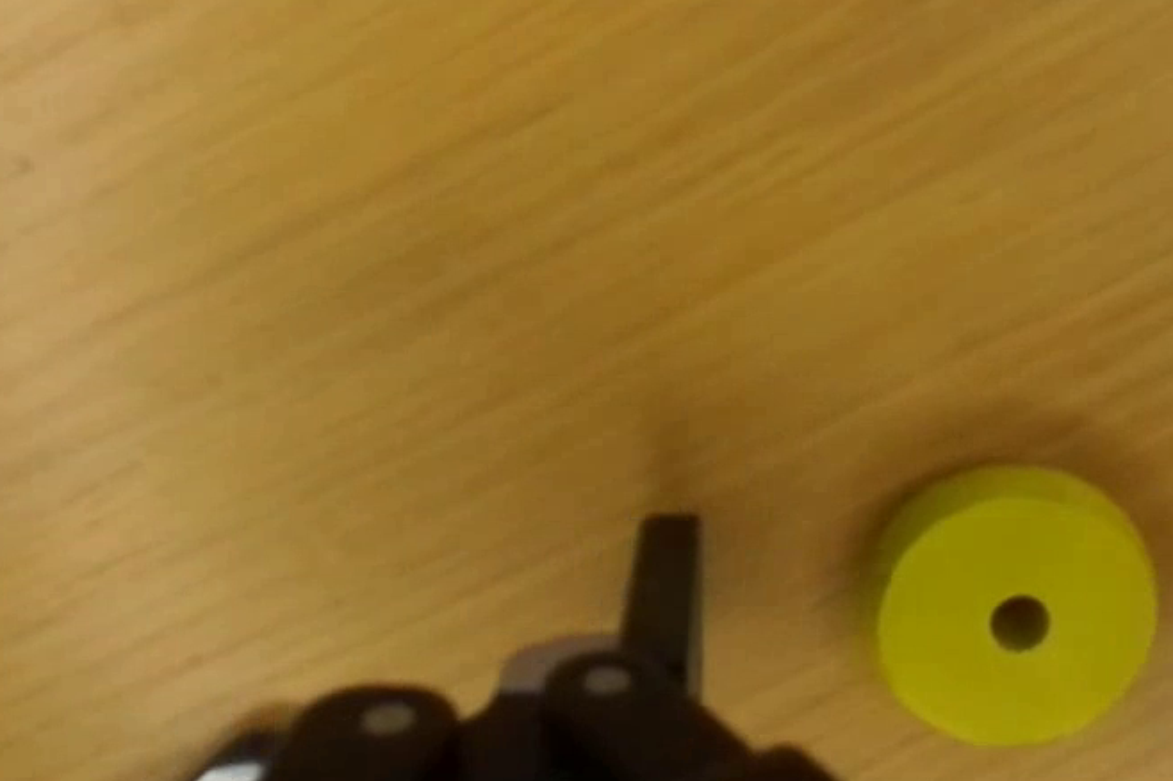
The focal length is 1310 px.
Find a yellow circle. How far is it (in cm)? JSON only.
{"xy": [958, 669], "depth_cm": 15.9}
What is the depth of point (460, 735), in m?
0.118
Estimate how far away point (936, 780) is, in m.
0.178
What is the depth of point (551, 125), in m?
0.148
